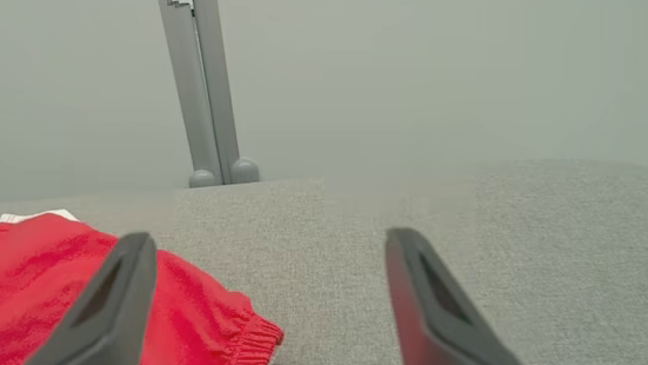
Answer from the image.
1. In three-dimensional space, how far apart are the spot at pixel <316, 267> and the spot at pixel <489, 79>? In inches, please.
18.9
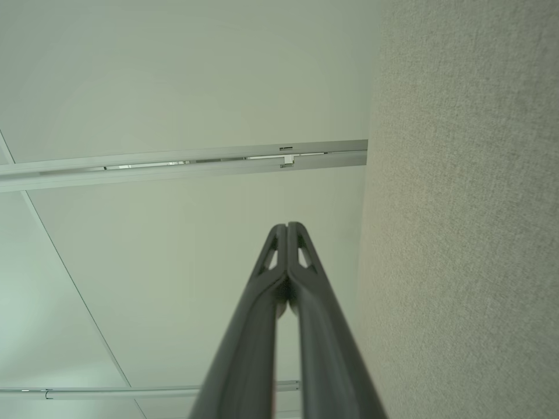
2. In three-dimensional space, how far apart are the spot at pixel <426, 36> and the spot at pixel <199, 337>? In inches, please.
41.1
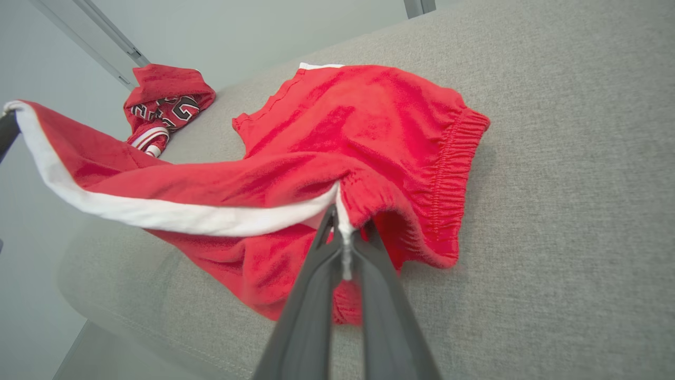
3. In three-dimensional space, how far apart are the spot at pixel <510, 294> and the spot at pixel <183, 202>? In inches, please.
7.2
